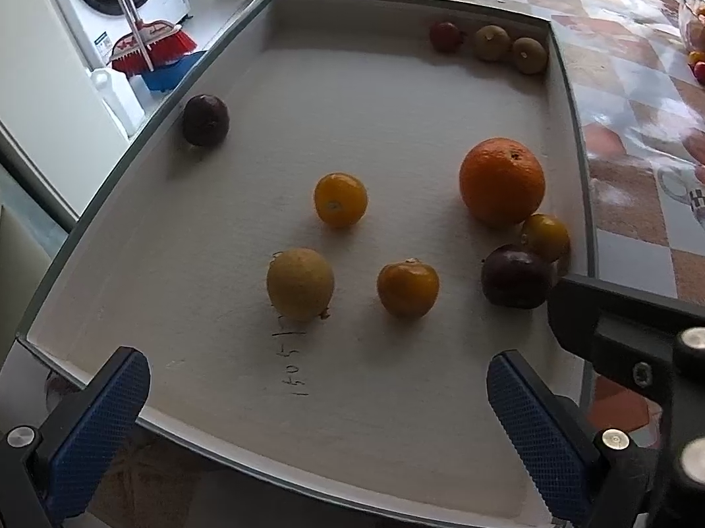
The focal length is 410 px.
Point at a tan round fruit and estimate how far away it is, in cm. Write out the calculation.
Position in the image: (300, 283)
Edges: (300, 248), (300, 320)
Apparent size = 320 - 248 = 72 px
Actual size: about 2.7 cm
Depth = focal length * actual size / apparent size = 410 * 2.7 / 72 = 15.4 cm
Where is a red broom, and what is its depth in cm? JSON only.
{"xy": [154, 41], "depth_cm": 109.3}
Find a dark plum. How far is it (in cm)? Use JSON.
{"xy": [518, 275], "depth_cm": 13.7}
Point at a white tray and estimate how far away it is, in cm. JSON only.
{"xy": [378, 417], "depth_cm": 13.5}
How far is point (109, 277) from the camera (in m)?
0.179
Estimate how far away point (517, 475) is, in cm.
11.5
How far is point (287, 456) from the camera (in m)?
0.131
